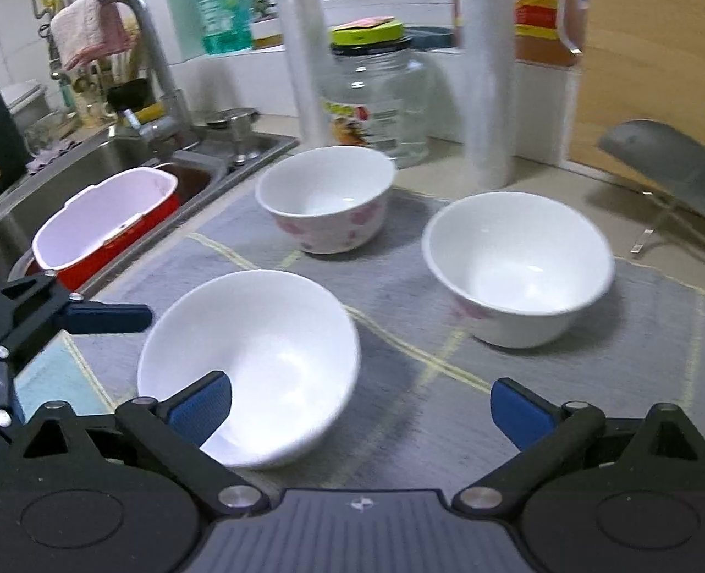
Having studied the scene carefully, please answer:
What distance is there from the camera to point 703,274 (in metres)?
0.243

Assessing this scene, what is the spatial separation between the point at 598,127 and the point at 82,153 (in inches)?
37.70

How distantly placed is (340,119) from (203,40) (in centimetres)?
45.6

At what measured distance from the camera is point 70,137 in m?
0.840

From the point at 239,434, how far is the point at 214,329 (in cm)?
6.0

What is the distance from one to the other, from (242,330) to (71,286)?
265 millimetres

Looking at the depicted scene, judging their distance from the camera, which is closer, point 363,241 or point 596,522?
point 596,522

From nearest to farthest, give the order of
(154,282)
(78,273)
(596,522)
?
1. (596,522)
2. (154,282)
3. (78,273)

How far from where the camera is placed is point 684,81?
196 mm

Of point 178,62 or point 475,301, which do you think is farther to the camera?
point 178,62

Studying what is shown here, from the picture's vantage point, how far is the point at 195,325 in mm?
216

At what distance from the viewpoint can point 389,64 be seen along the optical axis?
340mm

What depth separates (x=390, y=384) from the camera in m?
0.228

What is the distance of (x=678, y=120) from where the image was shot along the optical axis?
210 millimetres

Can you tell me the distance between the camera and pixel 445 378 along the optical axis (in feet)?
0.739

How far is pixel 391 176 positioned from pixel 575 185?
203 mm

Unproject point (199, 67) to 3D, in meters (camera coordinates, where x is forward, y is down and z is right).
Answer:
(0.631, -0.395, -0.279)

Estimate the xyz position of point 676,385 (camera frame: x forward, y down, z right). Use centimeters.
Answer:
(18.7, 6.1, 19.8)

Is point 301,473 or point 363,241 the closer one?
point 301,473

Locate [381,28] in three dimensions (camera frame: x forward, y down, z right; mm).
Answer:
(318, -234, 25)

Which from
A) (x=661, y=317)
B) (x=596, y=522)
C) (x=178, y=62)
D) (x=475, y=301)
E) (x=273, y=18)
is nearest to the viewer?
(x=596, y=522)

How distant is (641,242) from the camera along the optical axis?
0.269m

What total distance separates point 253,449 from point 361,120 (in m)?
0.299
